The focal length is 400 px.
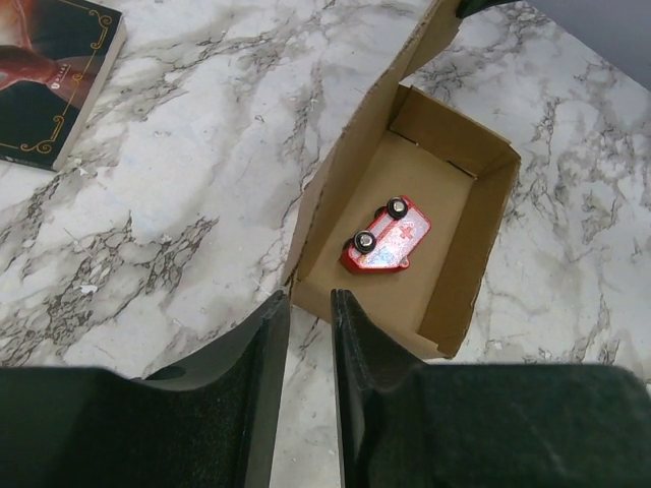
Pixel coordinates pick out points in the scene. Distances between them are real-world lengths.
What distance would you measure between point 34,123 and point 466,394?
0.330m

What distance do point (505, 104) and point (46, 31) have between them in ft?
1.419

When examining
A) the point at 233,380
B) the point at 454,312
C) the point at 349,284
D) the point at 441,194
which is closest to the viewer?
the point at 233,380

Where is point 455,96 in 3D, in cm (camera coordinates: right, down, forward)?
(13.4, -16.3, 42.1)

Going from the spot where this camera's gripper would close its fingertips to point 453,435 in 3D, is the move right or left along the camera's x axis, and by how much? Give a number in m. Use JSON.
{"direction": "right", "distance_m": 0.017}

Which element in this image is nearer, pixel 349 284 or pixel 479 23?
pixel 349 284

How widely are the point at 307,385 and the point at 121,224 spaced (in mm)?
163

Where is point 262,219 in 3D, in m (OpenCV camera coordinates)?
(-0.049, -0.022, 0.297)

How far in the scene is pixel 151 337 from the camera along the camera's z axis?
242mm

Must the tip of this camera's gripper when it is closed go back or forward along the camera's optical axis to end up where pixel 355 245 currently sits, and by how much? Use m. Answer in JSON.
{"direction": "forward", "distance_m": 0.128}

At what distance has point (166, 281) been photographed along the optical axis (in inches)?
10.16

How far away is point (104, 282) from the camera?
0.247 meters

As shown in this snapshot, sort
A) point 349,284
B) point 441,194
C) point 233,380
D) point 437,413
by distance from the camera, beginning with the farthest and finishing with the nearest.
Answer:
point 441,194 > point 349,284 > point 233,380 > point 437,413

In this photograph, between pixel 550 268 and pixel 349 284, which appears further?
pixel 550 268

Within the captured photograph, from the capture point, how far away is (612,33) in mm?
554

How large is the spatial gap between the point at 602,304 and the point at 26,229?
1.491ft

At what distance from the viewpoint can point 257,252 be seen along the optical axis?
0.933 feet

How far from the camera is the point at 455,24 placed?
10.79 inches

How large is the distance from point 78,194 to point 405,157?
25.1cm

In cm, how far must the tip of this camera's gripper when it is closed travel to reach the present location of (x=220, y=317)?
12.9

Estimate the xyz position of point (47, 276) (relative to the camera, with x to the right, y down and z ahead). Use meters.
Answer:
(-0.171, 0.016, 0.239)

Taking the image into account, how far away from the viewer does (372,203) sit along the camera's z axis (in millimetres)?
320

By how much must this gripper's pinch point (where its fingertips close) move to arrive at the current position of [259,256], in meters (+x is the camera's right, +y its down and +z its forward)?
(-0.042, -0.013, 0.134)

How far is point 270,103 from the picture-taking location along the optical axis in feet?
1.134

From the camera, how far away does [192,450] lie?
52 mm

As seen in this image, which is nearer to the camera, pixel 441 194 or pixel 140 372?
pixel 140 372

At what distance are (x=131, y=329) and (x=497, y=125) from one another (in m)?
0.393
